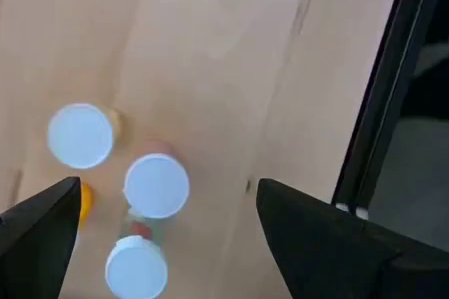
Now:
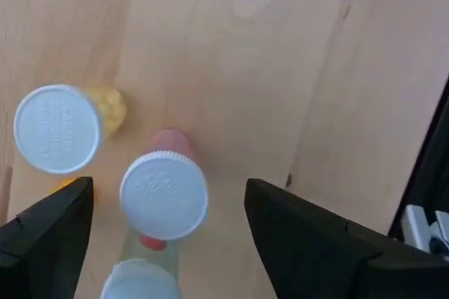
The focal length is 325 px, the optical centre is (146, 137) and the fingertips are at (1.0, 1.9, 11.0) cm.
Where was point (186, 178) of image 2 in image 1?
[174, 174]
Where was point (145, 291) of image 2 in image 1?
[141, 260]
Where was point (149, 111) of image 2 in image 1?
[141, 126]
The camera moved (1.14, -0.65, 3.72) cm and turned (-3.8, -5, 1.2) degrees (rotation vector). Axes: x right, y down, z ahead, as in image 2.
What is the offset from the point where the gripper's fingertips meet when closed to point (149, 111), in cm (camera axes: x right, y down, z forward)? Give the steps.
Same point in image 1: (141, 126)
Lens distortion: small
Without the rotation = (141, 126) rotated by (3.8, 5, -1.2) degrees = (169, 104)
Parallax in x = 169 - 149 = 20 px
Pixels from centre = 169 - 146 = 23 px
Depth = (focal length * move right - pixels from centre * move ahead) / parallax = (325 * 1.14 - 23 * 3.72) / 20 = (370.5 - 85.56) / 20 = 284.94 / 20 = 14.2 cm
Right of the camera = (x - centre x) * depth / focal length = (149 - 146) * 14.2 / 325 = 0.1 cm
Down from the camera = (y - centre y) * depth / focal length = (111 - 137) * 14.2 / 325 = -1.1 cm
Offset = (right, down, depth) - fingertips = (0.1, -1.1, 14.2) - (1.0, 1.9, 11.0) = (-0.9, -3.0, 3.2) cm
Between the fingers? no
